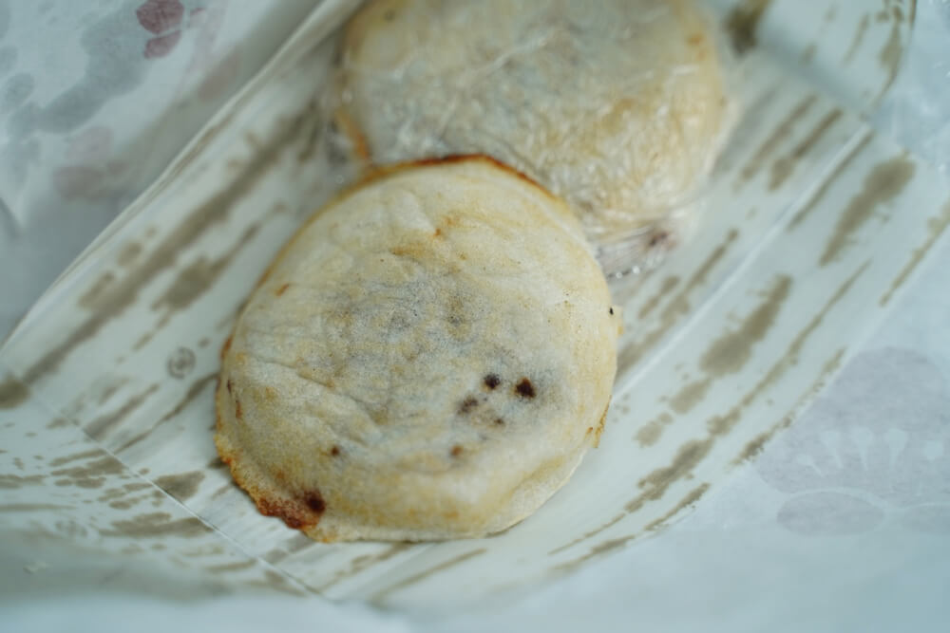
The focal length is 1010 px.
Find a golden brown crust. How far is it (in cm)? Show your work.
Location: (415, 385)
Edge pixels: (253, 496), (578, 226)
Size in pixels = sqrt((578 - 253)**2 + (496 - 226)**2) = 423 px
Physical size ~ 7.2 cm
Depth = focal length * physical size / size in pixels = 1010 * 7.2 / 423 = 17.2 cm
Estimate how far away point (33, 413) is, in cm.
20.0
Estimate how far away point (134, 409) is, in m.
0.204
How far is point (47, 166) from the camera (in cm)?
20.8
